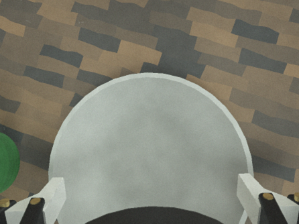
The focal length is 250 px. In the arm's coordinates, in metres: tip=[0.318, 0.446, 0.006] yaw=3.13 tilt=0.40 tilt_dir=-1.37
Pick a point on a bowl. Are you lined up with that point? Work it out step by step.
Bowl: pixel (150, 151)
Where the gripper would land: (154, 177)
Error right in the picture ≈ -0.002 m
Error up in the picture ≈ 0.018 m
Picture right, in the arm's axes = (cos(yaw), sin(yaw)) = (cos(3.13), sin(3.13)) = (-1.000, 0.012)
Picture up, in the arm's axes = (-sin(yaw), cos(yaw)) = (-0.012, -1.000)
Move = error right * picture right + error up * picture up = -0.002 * (-1.000, 0.012) + 0.018 * (-0.012, -1.000) = (0.002, -0.018) m
Goal = tip + move = (0.318, 0.446) + (0.002, -0.018) = (0.320, 0.428) m
Distance to move = sqrt(0.002^2 + (-0.018)^2) = 0.018 m
Lined up (within 0.02 m)? 0.018 < 0.02, so yes
